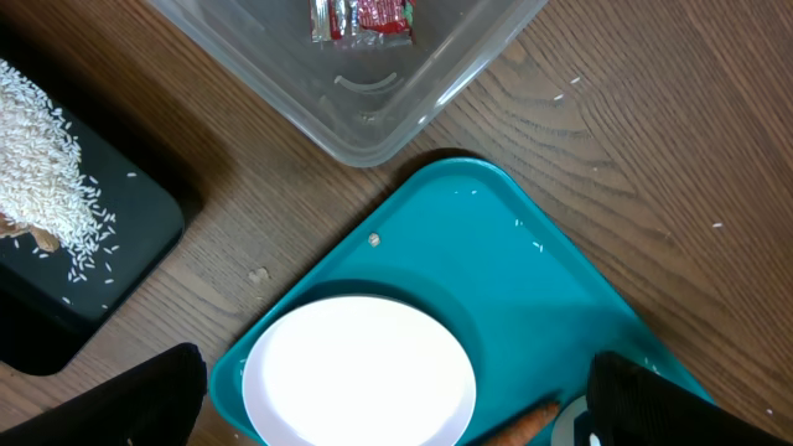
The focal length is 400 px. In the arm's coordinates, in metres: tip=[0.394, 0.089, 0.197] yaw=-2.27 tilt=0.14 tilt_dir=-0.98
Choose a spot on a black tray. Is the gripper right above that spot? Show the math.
Black tray: pixel (47, 326)
Going straight down, the gripper lands at: (385, 182)
Offset right in the picture ~ -0.266 m
Offset up in the picture ~ -0.118 m
Picture right, in the arm's axes = (cos(yaw), sin(yaw)) = (cos(-2.27), sin(-2.27)) = (-0.644, -0.765)
Picture up, in the arm's axes = (-sin(yaw), cos(yaw)) = (0.765, -0.644)
Move = offset right * picture right + offset up * picture up = -0.266 * (-0.644, -0.765) + (-0.118) * (0.765, -0.644) = (0.081, 0.279) m
New position = tip + move = (0.394, 0.089) + (0.081, 0.279) = (0.475, 0.368) m
Length of the move = sqrt(0.081**2 + 0.279**2) = 0.291 m
Lined up (within 0.02 m)? 0.291 >= 0.02, so no
